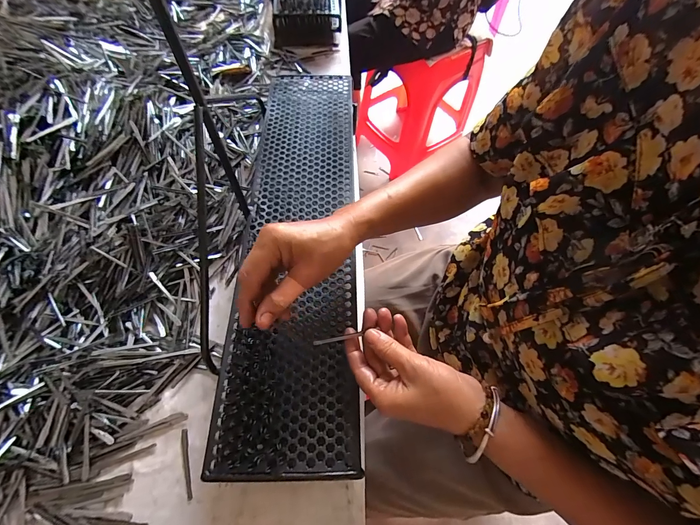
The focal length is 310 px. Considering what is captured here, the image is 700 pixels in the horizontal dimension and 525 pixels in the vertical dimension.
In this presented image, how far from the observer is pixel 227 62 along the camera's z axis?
65.3cm

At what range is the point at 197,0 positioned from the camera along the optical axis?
30.75 inches

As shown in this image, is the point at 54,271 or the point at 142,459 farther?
the point at 54,271

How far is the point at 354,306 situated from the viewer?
354 millimetres

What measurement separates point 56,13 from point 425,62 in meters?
0.905

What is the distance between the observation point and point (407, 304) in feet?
1.515

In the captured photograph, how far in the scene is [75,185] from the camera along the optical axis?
0.425 meters

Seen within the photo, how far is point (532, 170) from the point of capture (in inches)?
10.58

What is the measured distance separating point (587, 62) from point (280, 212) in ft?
1.097

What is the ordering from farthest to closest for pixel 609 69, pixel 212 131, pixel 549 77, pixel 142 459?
pixel 142 459 > pixel 212 131 > pixel 549 77 > pixel 609 69

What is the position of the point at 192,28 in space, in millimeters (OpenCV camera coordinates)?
(-378, -563, 742)

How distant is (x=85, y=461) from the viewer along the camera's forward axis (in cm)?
32.8

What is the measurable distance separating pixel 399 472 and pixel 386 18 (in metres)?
1.113

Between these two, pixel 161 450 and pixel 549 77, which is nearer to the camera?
pixel 549 77

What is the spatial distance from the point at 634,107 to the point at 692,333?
14.0 centimetres

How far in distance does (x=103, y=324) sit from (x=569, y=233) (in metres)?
0.509

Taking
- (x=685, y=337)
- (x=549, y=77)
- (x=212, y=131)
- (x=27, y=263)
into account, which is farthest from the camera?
(x=27, y=263)

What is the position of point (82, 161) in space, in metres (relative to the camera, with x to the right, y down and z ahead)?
(-0.373, -0.140, 0.430)

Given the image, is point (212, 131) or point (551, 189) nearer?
point (551, 189)

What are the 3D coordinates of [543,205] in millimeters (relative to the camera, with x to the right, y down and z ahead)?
(142, -42, 227)

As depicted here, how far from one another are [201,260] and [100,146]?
21.9 cm

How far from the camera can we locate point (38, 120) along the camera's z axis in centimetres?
40.7

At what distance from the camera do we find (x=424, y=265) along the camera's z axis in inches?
19.14
